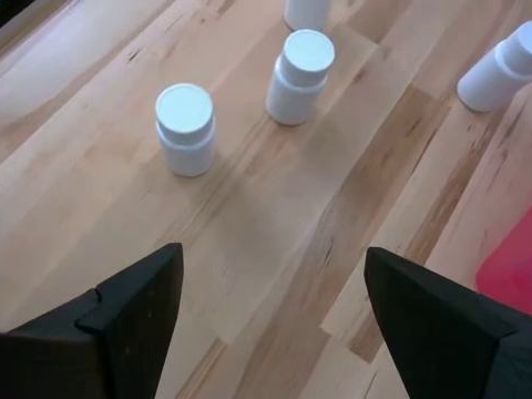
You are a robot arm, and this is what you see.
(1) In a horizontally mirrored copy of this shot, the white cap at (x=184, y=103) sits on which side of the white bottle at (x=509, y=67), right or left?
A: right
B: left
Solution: A
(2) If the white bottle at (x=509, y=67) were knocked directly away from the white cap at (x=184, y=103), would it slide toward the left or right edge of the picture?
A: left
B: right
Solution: B
